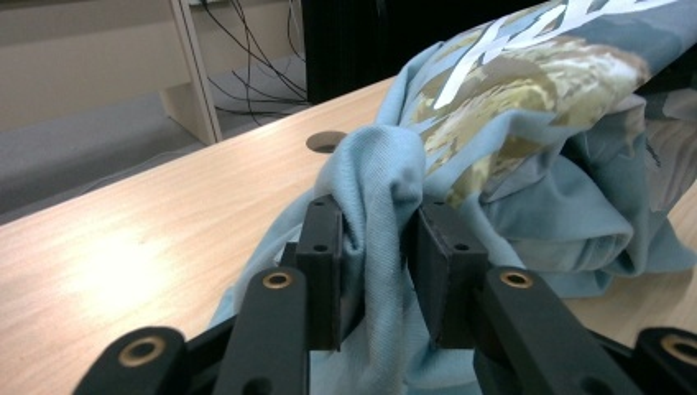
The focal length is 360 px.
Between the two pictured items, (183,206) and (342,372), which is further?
(183,206)

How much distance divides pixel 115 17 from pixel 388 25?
0.922m

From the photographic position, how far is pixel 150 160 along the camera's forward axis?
5.354 ft

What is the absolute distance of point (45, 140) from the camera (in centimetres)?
180.1

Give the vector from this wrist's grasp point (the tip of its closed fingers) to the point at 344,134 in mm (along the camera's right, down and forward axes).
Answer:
(-14, -78, 282)

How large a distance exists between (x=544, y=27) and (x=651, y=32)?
37 millimetres

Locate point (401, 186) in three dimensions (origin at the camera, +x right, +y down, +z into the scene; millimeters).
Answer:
(14, -3, 95)

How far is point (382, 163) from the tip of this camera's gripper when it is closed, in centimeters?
2.3

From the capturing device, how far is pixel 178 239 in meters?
0.265

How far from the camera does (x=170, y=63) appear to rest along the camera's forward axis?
4.474ft

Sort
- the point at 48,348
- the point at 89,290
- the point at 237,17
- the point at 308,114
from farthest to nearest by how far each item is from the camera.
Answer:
the point at 237,17, the point at 308,114, the point at 89,290, the point at 48,348

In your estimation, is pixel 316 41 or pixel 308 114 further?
pixel 316 41

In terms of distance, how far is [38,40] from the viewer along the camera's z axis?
1071 millimetres

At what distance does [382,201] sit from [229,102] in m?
2.144

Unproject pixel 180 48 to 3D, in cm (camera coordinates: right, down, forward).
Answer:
(-64.9, -57.5, 136.5)

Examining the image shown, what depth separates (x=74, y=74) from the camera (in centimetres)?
116.7

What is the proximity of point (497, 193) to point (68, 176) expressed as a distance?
1906 mm

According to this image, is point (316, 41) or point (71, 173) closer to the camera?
point (316, 41)

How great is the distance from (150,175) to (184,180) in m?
0.038

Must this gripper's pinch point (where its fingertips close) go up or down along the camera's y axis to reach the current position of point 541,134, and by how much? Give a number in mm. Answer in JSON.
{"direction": "up", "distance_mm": 25}

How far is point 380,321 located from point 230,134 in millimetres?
1779

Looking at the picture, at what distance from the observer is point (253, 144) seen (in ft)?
1.253

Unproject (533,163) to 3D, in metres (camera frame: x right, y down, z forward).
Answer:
(0.061, -0.011, 0.118)

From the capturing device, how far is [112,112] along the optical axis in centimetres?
205.1

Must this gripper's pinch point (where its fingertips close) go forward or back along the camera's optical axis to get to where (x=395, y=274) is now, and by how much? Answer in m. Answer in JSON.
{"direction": "back", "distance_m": 0.025}

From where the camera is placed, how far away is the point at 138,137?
1807mm

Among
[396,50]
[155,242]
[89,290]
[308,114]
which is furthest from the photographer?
[396,50]
